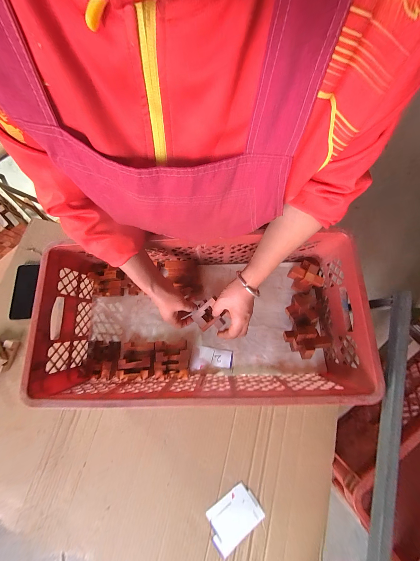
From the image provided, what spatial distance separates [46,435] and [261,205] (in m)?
0.729

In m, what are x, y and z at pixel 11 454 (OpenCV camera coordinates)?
(-0.491, 0.430, 0.503)

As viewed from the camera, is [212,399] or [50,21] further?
[212,399]

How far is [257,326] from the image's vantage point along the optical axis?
1.771ft

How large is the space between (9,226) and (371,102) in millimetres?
1134

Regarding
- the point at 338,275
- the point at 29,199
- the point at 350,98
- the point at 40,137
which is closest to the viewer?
the point at 350,98

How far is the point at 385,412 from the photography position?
34.1 centimetres

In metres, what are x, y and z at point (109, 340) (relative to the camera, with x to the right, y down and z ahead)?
(-0.272, 0.162, 0.549)

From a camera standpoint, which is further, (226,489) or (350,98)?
(226,489)

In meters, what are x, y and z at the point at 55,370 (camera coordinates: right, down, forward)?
(-0.335, 0.195, 0.442)

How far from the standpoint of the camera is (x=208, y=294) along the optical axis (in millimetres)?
557

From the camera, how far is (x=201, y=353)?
529 mm

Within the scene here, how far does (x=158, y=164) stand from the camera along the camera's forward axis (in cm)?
20.8

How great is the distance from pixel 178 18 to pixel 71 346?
1.890 feet

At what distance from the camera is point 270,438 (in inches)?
19.53

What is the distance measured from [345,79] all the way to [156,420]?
67.2cm

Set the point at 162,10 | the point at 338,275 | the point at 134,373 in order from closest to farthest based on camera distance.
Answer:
1. the point at 162,10
2. the point at 338,275
3. the point at 134,373

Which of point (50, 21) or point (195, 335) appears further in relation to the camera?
point (195, 335)

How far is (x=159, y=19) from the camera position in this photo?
0.129 m

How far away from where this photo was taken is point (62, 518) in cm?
47.0

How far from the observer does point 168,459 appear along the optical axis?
492mm

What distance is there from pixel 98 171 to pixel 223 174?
13.1cm

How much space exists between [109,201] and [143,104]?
0.119 meters
